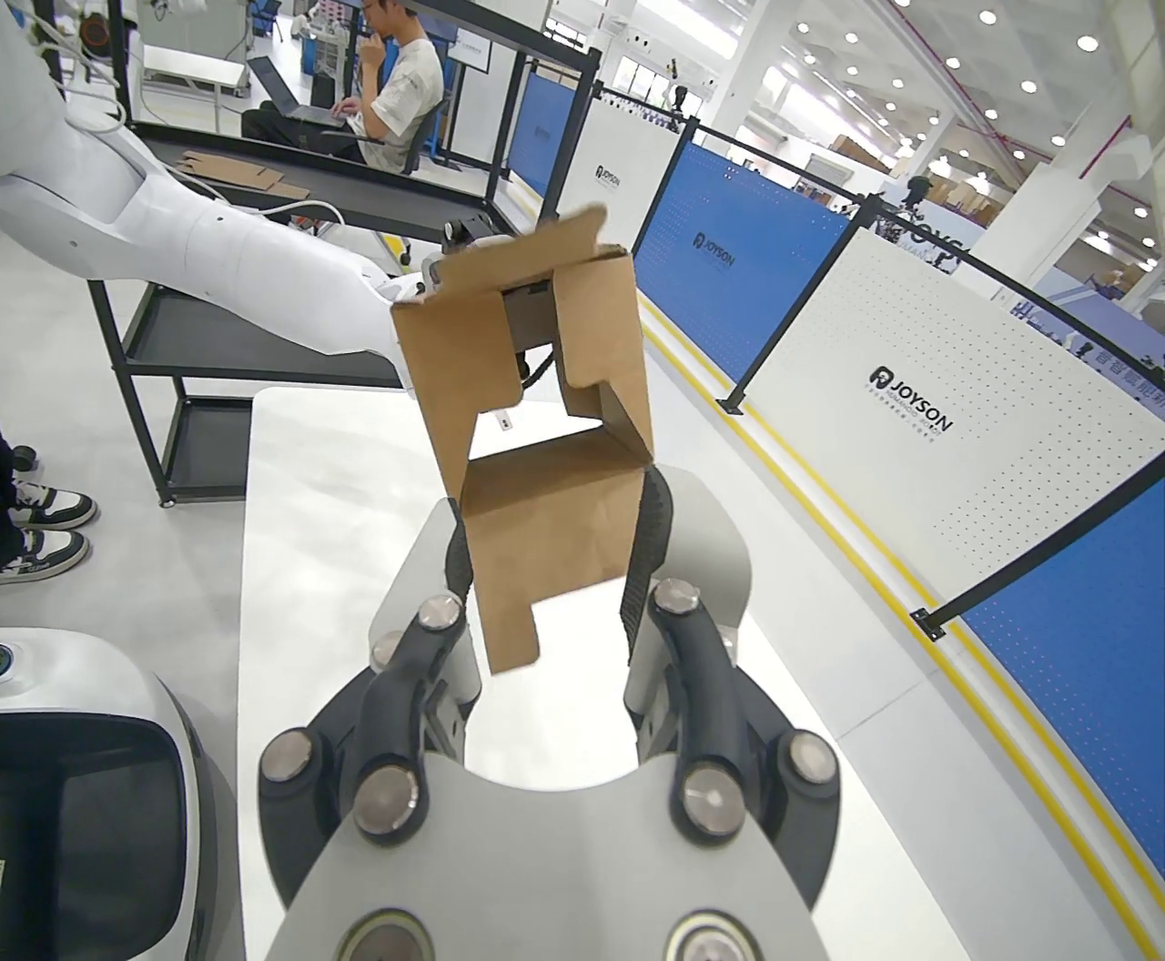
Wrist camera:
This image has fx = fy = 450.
- Estimate the brown cardboard carton at <548, 515>'s real width, not how big it looks in the image. Round it.
- approx. 3 in
- Please tell me how long the brown cardboard carton at <548, 515> is. Round it.
- approx. 5 in
- Where along the depth axis is the brown cardboard carton at <548, 515>, counting from the camera? Round it.
- approx. 7 in
